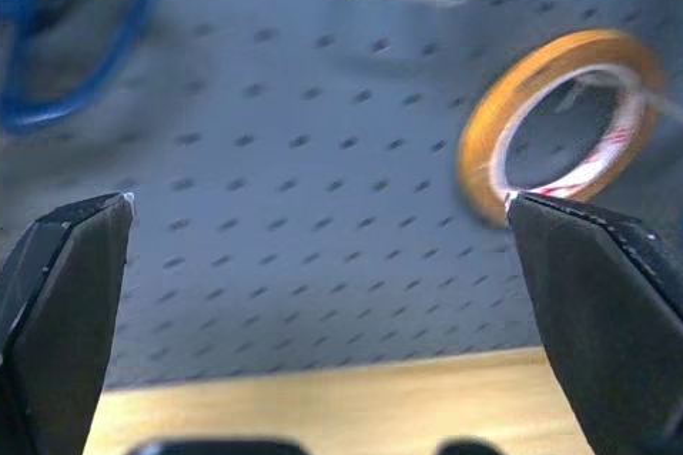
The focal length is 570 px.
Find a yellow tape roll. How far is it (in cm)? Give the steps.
Pixel: (613, 53)
Edge pixels: (471, 203), (647, 49)
Size in pixels = sqrt((647 - 471)^2 + (203 - 49)^2) = 234 px
Real size: about 11.0 cm
Distance = focal length * real size / size in pixels = 570 * 11.0 / 234 = 26.8 cm
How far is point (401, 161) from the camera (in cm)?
27.0
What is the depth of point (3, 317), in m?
0.07
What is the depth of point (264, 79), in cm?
22.5
